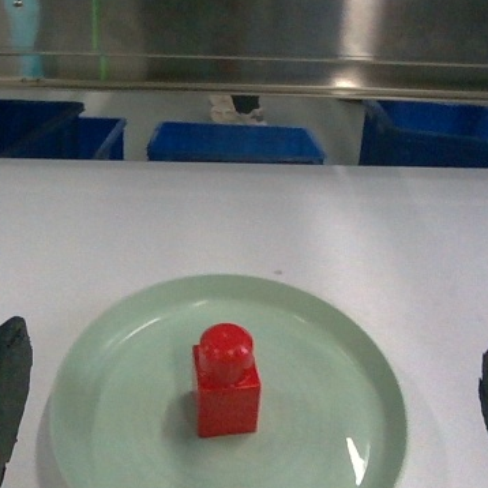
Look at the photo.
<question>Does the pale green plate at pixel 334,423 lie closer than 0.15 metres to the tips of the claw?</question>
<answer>No.</answer>
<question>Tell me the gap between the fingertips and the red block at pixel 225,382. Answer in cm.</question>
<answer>17.4 centimetres.</answer>
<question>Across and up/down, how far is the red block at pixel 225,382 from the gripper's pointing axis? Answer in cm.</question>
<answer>Left by 0.2 centimetres / down by 13.3 centimetres.</answer>
